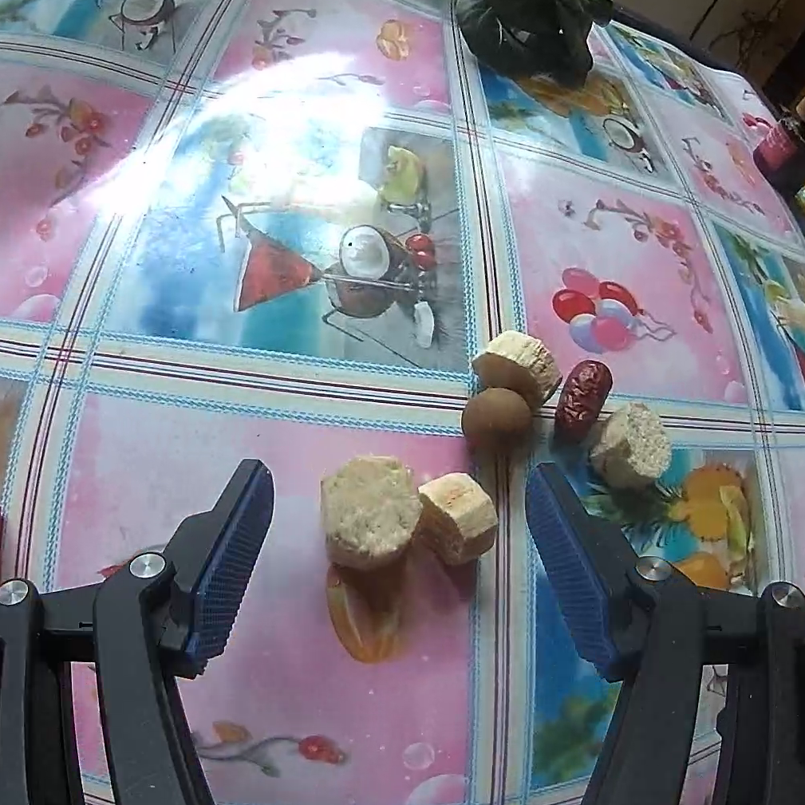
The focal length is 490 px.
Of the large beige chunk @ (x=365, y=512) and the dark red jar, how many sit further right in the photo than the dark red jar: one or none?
none

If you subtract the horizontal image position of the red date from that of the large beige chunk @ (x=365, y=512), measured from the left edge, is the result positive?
no

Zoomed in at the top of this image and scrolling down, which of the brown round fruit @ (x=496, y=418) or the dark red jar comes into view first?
the dark red jar

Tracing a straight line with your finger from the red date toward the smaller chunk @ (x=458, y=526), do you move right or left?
left

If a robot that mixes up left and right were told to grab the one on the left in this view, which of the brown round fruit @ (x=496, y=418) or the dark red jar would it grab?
the dark red jar

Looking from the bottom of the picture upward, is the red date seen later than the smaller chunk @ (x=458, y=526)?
yes

